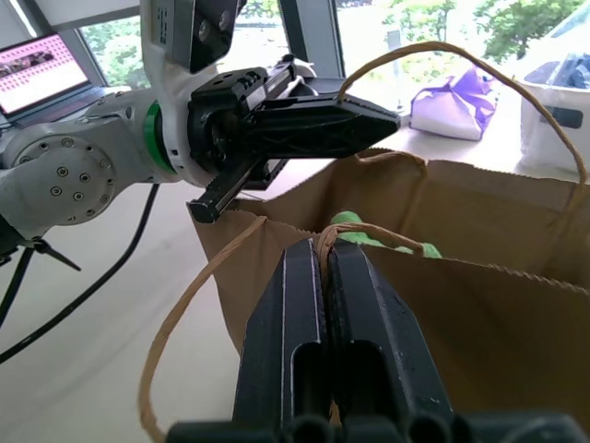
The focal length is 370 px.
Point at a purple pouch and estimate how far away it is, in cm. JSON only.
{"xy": [457, 110], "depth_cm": 47.2}
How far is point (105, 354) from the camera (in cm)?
31.2
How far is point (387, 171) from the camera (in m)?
0.23
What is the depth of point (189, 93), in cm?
18.7
